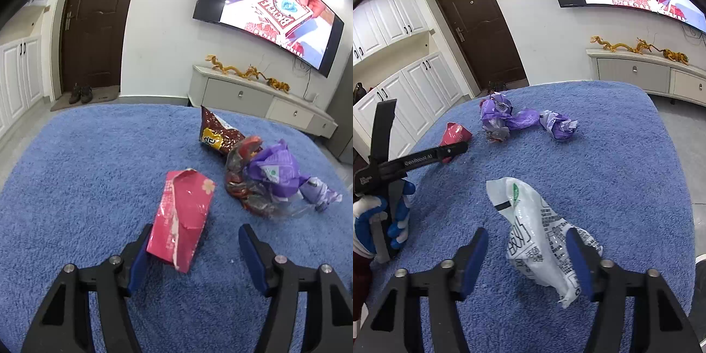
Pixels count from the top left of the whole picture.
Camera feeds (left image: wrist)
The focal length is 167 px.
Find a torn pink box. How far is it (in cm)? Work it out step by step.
Location: (181, 217)
Opposite edges: (157, 212), (204, 225)
Span in the image = √((204 − 157)² + (225 − 212)²) = 49 px
Actual span ≈ 3.3 cm
Distance = focal length × actual span ÷ span in the image = 167 × 3.3 ÷ 49 = 11.2 cm
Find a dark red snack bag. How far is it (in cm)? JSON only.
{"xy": [219, 133], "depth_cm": 18.2}
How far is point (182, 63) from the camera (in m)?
1.096
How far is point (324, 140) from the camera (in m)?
1.739
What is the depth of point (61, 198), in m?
0.127
